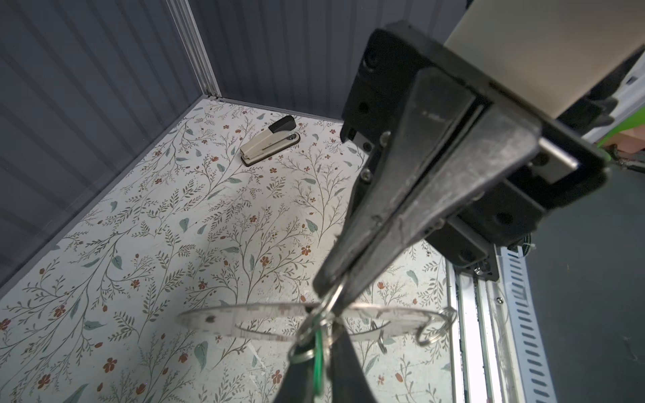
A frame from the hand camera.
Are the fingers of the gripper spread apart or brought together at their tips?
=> The fingers are brought together at their tips.
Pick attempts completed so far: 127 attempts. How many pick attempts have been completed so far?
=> A total of 127 pick attempts have been completed so far.
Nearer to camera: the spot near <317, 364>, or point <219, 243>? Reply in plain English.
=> I'd say the spot near <317, 364>.
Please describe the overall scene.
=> A gripper with metal fingers and a black body is positioned over a white surface decorated with a floral and leaf pattern. A cream and black stapler rests on the surface, and dark grey ribbed panels stand behind it. A blurred item with a metal ring, a clear loop and a green part is at the fingertips.
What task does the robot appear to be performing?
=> The gripper appears to be holding a small item by a metal ring above a patterned surface.
